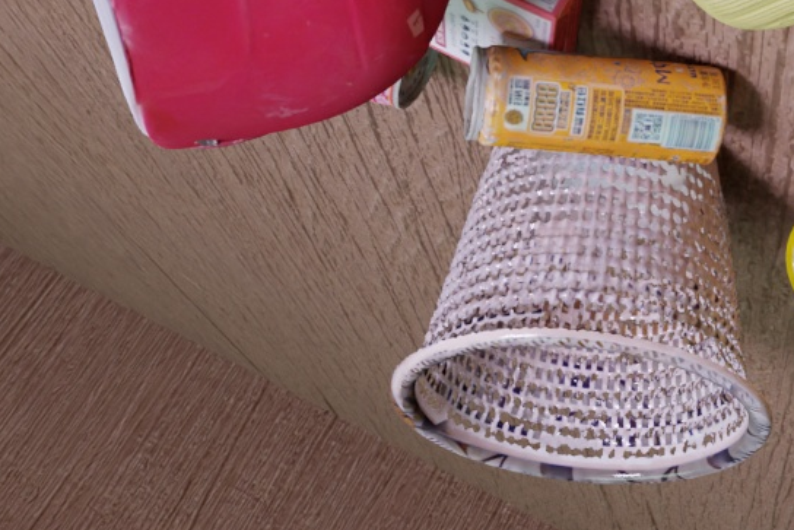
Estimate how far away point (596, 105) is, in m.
0.741
